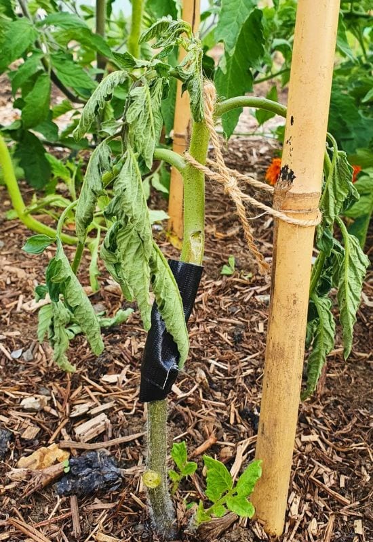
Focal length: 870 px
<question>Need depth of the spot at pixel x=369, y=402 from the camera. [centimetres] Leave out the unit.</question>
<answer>67.6</answer>
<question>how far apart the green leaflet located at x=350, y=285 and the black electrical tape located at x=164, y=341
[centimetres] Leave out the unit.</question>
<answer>11.6</answer>
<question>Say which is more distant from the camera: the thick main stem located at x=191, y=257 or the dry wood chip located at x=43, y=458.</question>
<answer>dry wood chip</answer>
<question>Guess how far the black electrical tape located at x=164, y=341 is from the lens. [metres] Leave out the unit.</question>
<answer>0.506</answer>
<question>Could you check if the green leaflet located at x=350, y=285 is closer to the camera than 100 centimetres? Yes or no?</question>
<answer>Yes.</answer>
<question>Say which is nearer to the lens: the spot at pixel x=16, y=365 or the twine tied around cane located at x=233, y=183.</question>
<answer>twine tied around cane located at x=233, y=183</answer>
